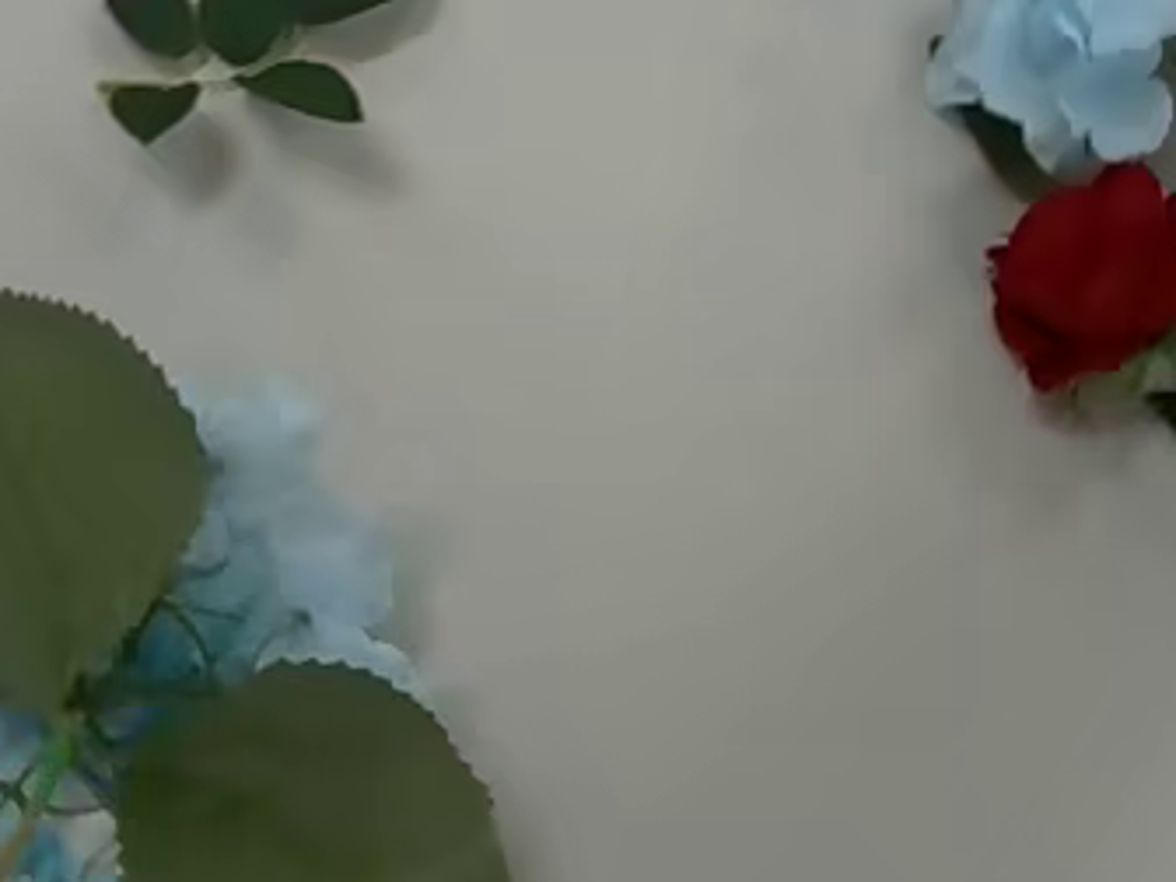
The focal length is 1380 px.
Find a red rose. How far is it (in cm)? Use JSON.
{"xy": [1100, 278], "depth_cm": 46.3}
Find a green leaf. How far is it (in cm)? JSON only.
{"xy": [288, 838], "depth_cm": 34.7}
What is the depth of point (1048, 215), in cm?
47.3
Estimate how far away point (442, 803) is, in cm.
36.2
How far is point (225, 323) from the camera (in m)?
0.44
